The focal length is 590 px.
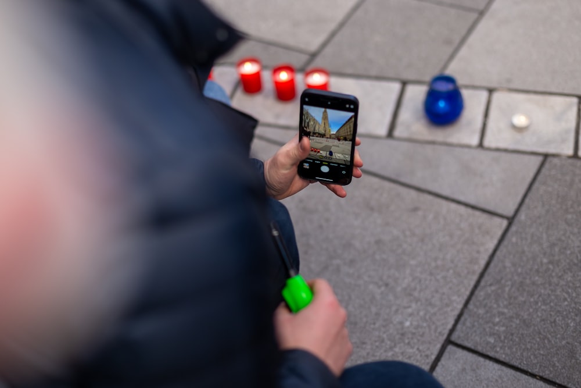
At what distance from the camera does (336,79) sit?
9.80 ft

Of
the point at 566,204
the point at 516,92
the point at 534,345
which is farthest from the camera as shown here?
the point at 516,92

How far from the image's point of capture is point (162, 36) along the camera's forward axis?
0.77 metres

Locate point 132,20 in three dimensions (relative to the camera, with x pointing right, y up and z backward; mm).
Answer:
(-194, 212, -721)

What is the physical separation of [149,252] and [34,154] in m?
0.16

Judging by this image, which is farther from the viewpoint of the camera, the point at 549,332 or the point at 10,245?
the point at 549,332

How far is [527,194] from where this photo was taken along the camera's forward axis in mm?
2375

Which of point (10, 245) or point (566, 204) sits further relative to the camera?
point (566, 204)

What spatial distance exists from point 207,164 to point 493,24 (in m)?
2.89

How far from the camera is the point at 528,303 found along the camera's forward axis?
204cm

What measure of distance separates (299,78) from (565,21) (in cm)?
144

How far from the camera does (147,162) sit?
64cm

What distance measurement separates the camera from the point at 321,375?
0.94 m

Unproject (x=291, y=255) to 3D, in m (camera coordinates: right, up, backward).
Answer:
(0.00, -0.15, -1.49)

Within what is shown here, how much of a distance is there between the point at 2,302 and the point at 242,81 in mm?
2404

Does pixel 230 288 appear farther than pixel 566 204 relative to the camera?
No

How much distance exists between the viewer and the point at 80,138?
627 mm

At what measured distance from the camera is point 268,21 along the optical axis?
345 centimetres

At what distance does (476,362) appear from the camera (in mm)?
1917

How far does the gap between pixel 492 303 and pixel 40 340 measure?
5.62ft

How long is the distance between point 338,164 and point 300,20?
1.99 metres

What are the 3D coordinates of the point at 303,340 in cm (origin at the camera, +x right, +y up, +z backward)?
(2, -25, -100)

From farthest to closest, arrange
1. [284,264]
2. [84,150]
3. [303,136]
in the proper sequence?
[303,136]
[284,264]
[84,150]
